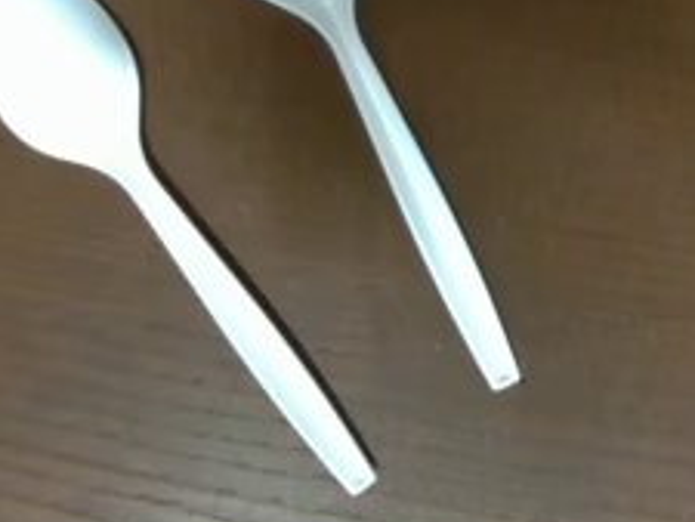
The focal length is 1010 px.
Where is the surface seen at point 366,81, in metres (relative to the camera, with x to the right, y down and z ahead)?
(0.005, -0.046, 0.258)

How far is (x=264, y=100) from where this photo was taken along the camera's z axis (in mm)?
260

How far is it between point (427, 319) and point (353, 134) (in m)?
0.05

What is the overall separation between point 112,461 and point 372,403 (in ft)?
0.23

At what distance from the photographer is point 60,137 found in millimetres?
260

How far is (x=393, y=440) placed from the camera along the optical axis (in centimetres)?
26.0

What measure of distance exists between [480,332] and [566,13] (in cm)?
8.5

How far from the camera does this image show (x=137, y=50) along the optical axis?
26.1cm

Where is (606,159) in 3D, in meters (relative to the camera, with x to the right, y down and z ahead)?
(0.067, -0.026, 0.258)

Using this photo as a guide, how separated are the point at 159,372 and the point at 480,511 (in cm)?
9.1

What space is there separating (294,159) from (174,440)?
0.260 ft

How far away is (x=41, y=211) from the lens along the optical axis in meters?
0.26

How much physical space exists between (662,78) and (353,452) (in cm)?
12.6

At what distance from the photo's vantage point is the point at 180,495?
10.32 inches

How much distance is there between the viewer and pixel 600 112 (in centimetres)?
25.7

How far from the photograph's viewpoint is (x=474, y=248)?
0.850ft

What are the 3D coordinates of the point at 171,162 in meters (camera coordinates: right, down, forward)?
(-0.045, -0.025, 0.261)

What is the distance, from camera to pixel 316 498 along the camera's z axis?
261 mm
